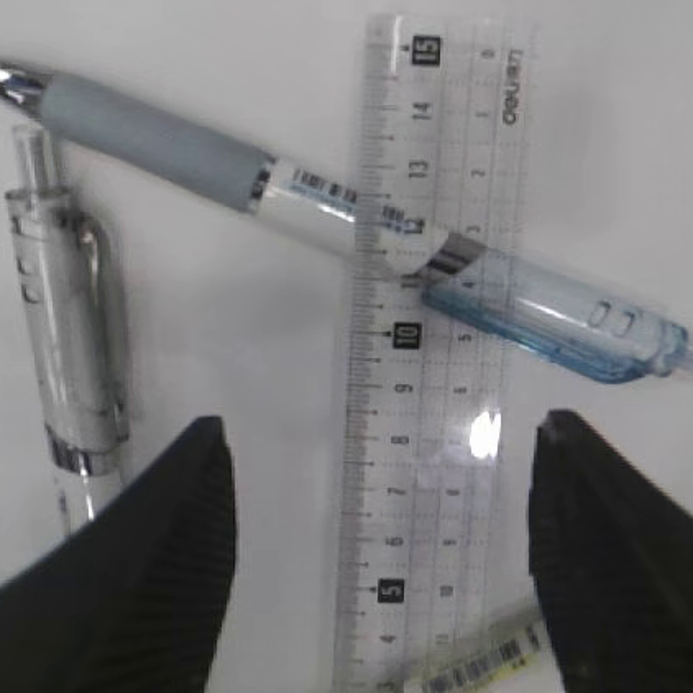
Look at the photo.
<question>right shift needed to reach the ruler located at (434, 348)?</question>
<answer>Yes.</answer>
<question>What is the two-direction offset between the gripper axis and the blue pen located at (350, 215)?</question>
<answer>Left by 0.2 inches, up by 0.8 inches.</answer>
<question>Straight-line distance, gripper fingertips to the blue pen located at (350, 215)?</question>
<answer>1.7 inches.</answer>
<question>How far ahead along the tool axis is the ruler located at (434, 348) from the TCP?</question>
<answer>1.4 inches.</answer>
